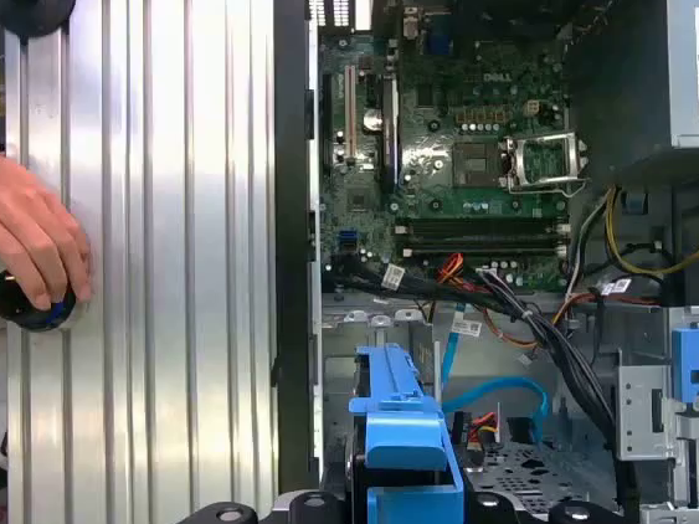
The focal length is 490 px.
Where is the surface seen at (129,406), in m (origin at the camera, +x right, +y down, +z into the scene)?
(-0.214, 0.141, 0.477)

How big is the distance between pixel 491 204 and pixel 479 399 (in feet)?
0.616

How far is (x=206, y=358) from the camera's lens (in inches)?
18.78

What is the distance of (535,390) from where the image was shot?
0.468m

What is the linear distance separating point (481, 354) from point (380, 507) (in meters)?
0.388

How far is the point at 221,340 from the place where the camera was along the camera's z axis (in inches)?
18.81

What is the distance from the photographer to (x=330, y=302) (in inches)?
18.52

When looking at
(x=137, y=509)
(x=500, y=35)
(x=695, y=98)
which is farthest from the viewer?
(x=137, y=509)

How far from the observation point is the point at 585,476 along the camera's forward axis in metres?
0.384

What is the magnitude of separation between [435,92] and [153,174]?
0.283m

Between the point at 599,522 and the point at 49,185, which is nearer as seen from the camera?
the point at 599,522

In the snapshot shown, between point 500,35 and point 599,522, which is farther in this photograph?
point 500,35

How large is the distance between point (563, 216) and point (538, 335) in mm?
134

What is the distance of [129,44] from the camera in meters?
0.494

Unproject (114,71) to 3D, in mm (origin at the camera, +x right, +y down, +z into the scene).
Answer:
(-230, -187, 491)

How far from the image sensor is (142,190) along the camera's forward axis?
48.4 cm

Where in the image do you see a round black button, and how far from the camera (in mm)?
[24,306], 428 mm

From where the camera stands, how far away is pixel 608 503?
330 millimetres
